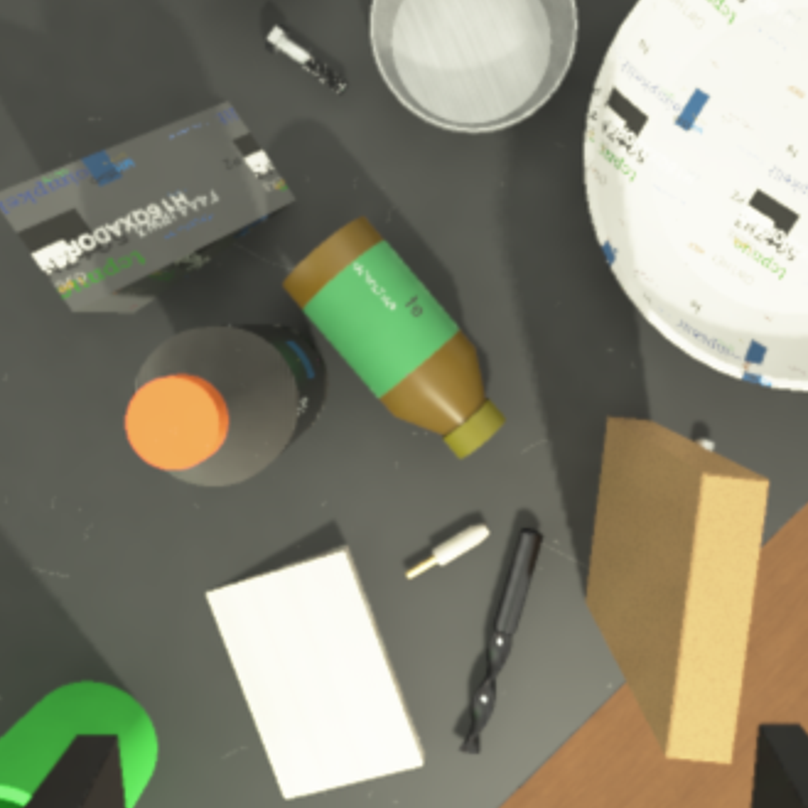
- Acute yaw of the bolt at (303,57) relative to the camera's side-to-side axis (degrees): 36
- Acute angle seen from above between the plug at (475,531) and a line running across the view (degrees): 32
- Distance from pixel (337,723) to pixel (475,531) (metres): 0.12
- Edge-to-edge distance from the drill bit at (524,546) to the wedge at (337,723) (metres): 0.02
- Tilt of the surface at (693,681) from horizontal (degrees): 0
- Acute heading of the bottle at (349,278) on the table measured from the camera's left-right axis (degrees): 50
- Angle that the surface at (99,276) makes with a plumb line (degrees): 51
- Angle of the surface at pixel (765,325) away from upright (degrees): 69
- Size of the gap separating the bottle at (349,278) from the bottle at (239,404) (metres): 0.01
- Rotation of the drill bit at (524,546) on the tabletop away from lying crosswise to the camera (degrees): 75
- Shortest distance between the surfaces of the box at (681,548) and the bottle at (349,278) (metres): 0.05
